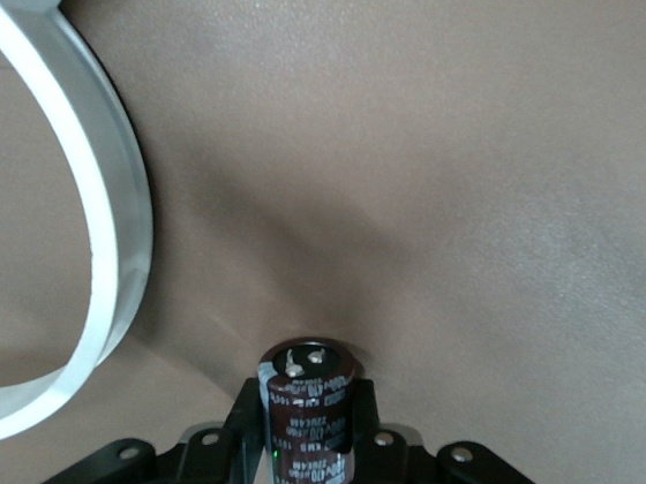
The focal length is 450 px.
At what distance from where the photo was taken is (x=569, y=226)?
0.137m

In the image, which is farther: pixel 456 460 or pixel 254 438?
pixel 254 438

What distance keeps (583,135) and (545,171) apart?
14mm

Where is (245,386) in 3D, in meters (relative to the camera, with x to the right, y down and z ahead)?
(-0.027, 0.049, 0.152)

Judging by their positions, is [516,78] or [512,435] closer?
[516,78]

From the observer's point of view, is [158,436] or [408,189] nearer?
[408,189]

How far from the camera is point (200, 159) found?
138 millimetres

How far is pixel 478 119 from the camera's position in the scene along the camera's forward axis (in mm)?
129

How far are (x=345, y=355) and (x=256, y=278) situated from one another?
3.9 centimetres

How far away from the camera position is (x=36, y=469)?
182mm

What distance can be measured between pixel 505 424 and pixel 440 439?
0.98 inches

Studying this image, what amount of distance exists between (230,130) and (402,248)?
0.210 ft

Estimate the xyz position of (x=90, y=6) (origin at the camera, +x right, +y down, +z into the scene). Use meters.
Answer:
(-0.064, -0.065, 0.126)

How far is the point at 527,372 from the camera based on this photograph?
0.154 m

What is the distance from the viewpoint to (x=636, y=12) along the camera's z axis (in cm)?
11.7

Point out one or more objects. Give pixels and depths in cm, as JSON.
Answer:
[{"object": "dark brown electrolytic capacitor", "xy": [306, 425], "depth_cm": 13.2}]

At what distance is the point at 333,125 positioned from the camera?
0.132 m

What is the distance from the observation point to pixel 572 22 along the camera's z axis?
0.391 feet
